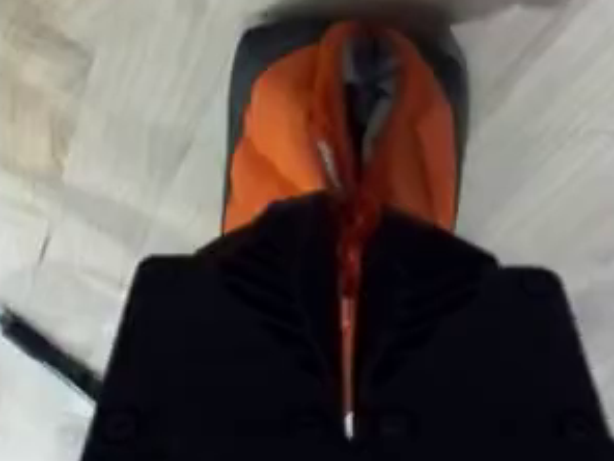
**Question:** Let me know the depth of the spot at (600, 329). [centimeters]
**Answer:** approx. 36.6 cm

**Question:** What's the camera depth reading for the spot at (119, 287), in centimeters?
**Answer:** approx. 41.5 cm

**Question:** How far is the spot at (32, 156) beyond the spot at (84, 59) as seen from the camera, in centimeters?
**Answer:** approx. 5.5 cm

